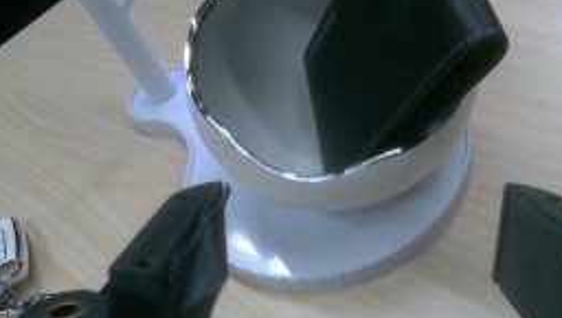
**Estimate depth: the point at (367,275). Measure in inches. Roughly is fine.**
9 in

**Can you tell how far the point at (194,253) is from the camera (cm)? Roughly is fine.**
8 cm

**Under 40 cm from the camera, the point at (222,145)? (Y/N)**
Y

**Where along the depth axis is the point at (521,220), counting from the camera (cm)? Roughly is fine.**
9 cm

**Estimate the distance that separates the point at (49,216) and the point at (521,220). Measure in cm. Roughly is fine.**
32 cm

